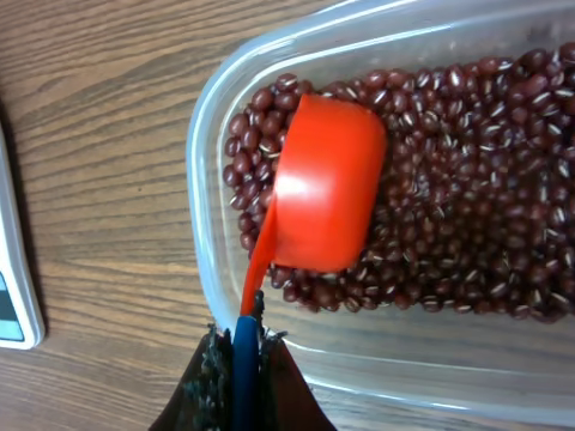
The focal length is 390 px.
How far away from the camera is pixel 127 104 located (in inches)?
8.60

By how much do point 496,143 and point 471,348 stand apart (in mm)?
95

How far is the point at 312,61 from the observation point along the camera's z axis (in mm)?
175

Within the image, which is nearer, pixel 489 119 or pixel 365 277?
pixel 489 119

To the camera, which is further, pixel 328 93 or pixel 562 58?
pixel 328 93

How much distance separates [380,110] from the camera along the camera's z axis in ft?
0.492

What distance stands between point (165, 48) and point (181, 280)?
5.16 inches

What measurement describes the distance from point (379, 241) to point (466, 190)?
0.038m

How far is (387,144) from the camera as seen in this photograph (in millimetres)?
150

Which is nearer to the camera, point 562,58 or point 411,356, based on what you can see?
point 562,58

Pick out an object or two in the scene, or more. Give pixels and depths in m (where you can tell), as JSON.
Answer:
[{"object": "clear tub", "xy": [205, 156]}, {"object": "orange scoop", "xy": [325, 180], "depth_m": 0.134}]

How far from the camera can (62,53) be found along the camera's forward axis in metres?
0.227

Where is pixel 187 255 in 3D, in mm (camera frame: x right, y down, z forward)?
(-58, 23, 222)

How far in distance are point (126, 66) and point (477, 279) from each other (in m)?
0.206

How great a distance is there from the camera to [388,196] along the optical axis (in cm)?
15.9

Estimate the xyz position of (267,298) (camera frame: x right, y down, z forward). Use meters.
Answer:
(-0.011, 0.045, 0.209)

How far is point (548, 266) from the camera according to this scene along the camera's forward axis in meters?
0.140

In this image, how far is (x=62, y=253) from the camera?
9.94 inches
